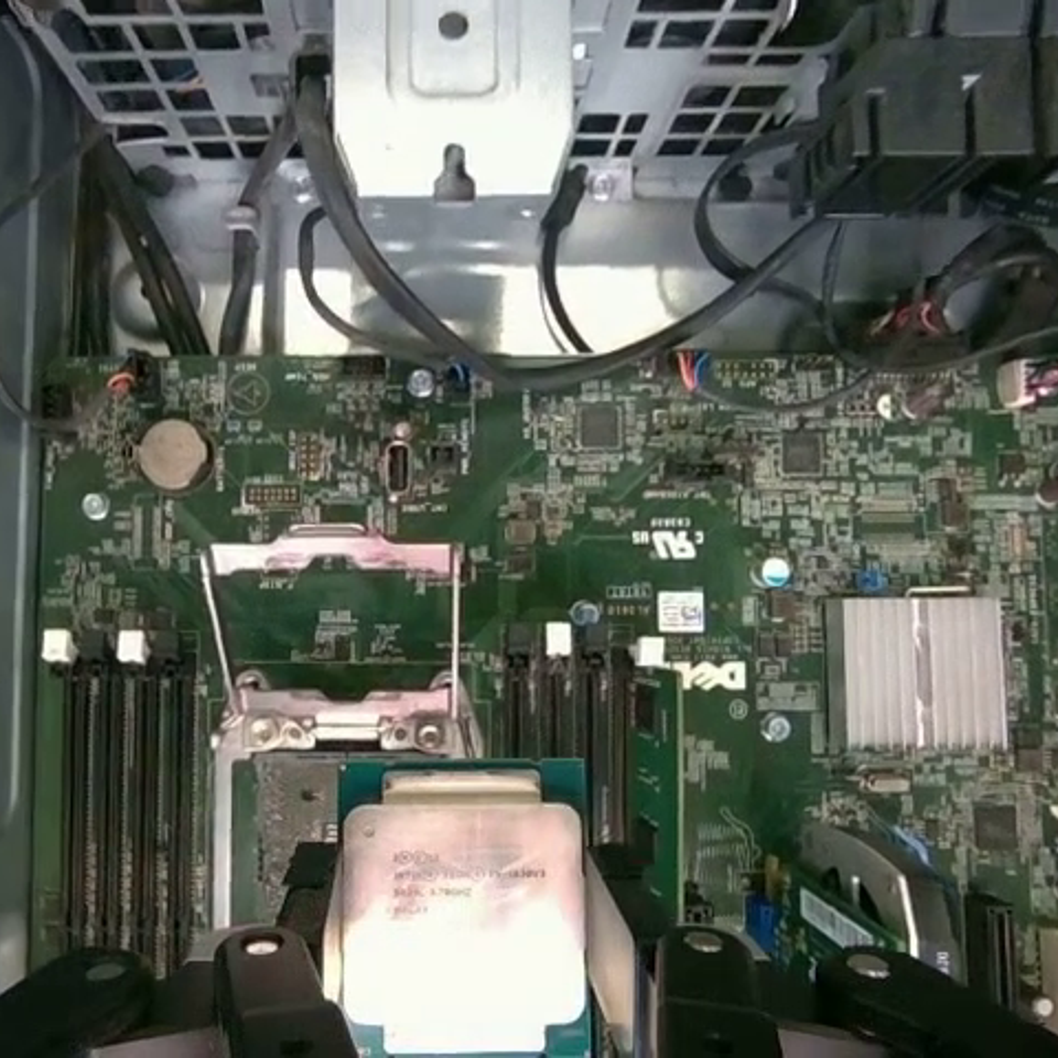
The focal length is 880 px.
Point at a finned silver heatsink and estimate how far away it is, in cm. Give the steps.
Location: (918, 675)
Edges: (828, 677), (1004, 672)
Span in pixels = √((1004 - 828)² + (677 - 672)²) = 176 px
Physical span ≈ 4.8 cm
Depth = focal length × physical span / span in pixels = 880 × 4.8 / 176 = 24.0 cm
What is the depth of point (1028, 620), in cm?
24.6
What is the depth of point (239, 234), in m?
0.272
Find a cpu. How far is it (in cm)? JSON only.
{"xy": [452, 915], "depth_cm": 15.4}
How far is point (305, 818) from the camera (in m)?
0.243
